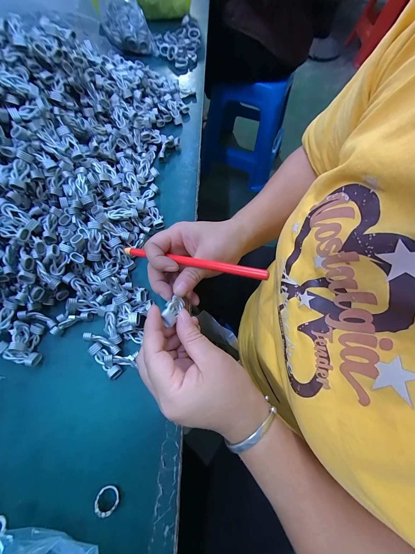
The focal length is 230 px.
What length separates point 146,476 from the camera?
0.740 feet

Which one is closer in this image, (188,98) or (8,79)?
(8,79)

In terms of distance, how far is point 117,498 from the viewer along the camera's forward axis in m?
0.214

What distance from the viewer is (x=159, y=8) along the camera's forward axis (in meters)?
0.499

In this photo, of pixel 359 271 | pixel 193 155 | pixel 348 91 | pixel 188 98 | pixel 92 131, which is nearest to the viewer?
pixel 359 271

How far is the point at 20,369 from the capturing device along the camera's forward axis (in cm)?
25.9

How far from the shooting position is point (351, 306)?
0.158 m

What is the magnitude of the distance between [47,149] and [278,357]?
1.180ft

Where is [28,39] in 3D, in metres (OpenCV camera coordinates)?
(-0.210, -0.279, 0.272)

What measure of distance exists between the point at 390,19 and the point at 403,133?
2.032 m

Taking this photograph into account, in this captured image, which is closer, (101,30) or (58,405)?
(58,405)

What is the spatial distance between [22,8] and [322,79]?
1.735 meters

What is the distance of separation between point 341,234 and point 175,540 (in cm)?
29.8

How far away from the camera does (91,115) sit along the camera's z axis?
33.6 centimetres

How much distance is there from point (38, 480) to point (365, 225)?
1.176 ft

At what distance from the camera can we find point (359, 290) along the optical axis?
0.496 feet

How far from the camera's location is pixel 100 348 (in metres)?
0.264

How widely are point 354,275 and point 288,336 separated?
0.072 m

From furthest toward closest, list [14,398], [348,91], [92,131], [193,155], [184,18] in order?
1. [184,18]
2. [193,155]
3. [92,131]
4. [14,398]
5. [348,91]

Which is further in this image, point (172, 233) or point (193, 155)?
point (193, 155)

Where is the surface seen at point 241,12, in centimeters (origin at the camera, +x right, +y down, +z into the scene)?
(9.5, -74.5, 65.4)

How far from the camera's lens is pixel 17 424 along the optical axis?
0.238 metres

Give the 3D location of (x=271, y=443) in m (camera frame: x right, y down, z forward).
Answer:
(0.048, 0.125, 0.175)
